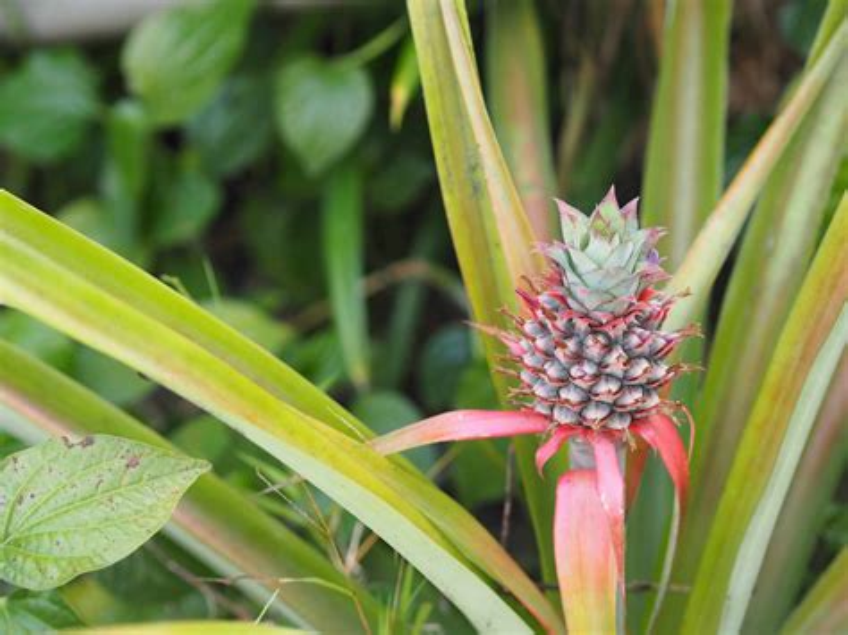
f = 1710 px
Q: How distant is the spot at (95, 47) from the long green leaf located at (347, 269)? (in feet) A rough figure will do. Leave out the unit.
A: 1
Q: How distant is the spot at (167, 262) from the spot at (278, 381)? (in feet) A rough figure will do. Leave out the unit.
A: 2
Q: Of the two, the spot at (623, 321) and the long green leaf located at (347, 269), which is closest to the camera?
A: spot at (623, 321)
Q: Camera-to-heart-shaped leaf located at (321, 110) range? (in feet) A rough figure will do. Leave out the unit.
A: 4
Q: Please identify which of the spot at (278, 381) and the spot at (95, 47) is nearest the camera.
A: spot at (278, 381)
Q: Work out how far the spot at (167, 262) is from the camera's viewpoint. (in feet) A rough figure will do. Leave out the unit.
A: 4
